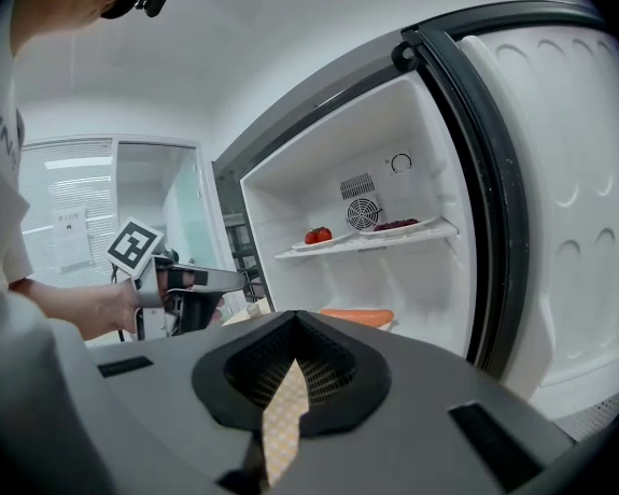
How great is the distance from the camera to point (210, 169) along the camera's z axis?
1.447m

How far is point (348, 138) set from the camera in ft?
0.733

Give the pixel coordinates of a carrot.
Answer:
(355, 316)

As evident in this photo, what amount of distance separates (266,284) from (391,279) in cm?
29.3

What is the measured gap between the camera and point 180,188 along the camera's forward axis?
1686mm

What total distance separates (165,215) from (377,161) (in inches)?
111.91

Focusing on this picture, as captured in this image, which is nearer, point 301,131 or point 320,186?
point 301,131

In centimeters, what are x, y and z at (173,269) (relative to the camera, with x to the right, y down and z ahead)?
(-16.2, 2.9, 15.8)

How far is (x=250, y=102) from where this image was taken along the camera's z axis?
1.048 m

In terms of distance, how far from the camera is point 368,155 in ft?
1.022

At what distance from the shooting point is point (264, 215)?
1.125ft

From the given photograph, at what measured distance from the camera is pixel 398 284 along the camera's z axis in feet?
1.200

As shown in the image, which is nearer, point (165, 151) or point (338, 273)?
point (338, 273)

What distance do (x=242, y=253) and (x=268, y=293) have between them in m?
1.566

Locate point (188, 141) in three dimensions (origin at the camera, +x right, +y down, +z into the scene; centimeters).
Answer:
(-124.0, -109.2, 122.7)

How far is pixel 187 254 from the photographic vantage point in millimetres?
1920

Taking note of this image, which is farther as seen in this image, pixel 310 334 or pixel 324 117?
pixel 324 117

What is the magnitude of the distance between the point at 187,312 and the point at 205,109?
2314 millimetres
